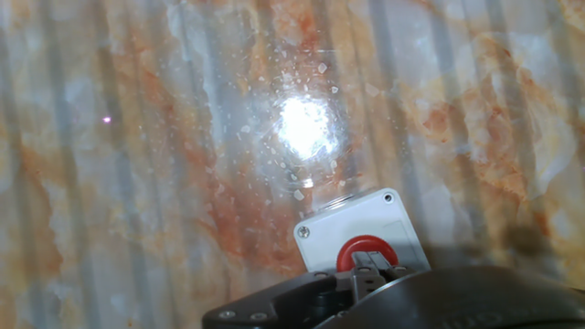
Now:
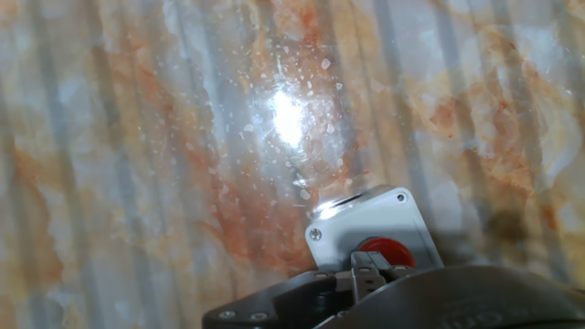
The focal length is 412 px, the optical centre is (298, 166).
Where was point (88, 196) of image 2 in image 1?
[89, 191]
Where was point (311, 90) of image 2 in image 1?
[307, 93]
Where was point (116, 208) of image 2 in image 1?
[115, 204]
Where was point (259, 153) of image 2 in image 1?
[255, 153]
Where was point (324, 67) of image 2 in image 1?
[320, 71]
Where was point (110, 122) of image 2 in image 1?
[112, 121]
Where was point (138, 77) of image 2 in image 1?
[141, 78]
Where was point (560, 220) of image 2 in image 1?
[554, 227]
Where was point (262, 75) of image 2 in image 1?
[260, 78]
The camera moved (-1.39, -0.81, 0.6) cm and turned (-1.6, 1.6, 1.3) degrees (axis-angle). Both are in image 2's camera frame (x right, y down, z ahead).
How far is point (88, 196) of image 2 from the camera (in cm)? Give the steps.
Match in image 1: (89, 191)
Lens distortion: small
Without the rotation = (89, 191) rotated by (1.6, -1.6, -1.3) degrees = (75, 185)
Parallax in x = 75 - 88 = -13 px
Pixels from centre = 75 - 298 = -223 px
Depth = (focal length × move right - pixels from centre × move ahead) / parallax = (412 × (-1.39) - (-223) × 0.6) / (-13) = (-572.68 - (-133.8)) / (-13) = -438.88 / (-13) = 33.8 cm
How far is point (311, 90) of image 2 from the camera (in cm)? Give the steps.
Match in image 1: (307, 93)
Lens distortion: small
Without the rotation = (307, 93) rotated by (1.6, -1.6, -1.3) degrees = (294, 81)
Parallax in x = 294 - 311 = -17 px
Pixels from centre = 294 - 298 = -4 px
Depth = (focal length × move right - pixels from centre × move ahead) / parallax = (412 × (-1.39) - (-4) × 0.6) / (-17) = (-572.68 - (-2.4)) / (-17) = -570.28 / (-17) = 33.5 cm
